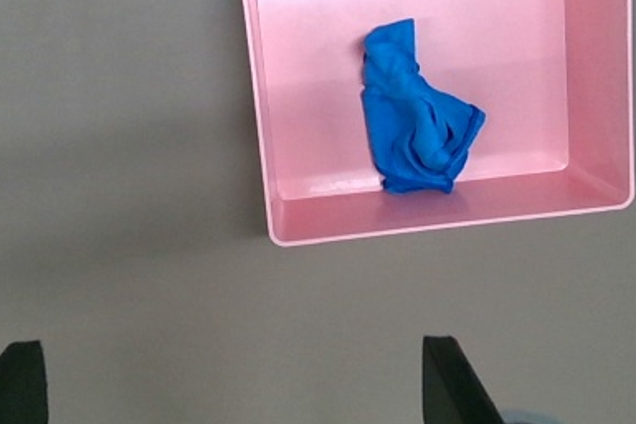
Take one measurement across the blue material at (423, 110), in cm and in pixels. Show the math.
True size ≈ 16.1 cm
Opposite edges: (407, 21), (438, 188)
Size in the image = √((438 - 407)² + (188 - 21)²) = 170 px
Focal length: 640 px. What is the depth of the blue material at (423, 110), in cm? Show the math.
Depth = focal length × true size / size in the image = 640 × 16.1 / 170 = 60.6 cm
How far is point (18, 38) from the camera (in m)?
0.607
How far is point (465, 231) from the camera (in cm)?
64.9
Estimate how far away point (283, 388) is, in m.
0.674
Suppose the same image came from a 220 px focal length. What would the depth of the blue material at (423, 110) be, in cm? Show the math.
Depth = focal length × true size / size in the image = 220 × 16.1 / 170 = 20.8 cm
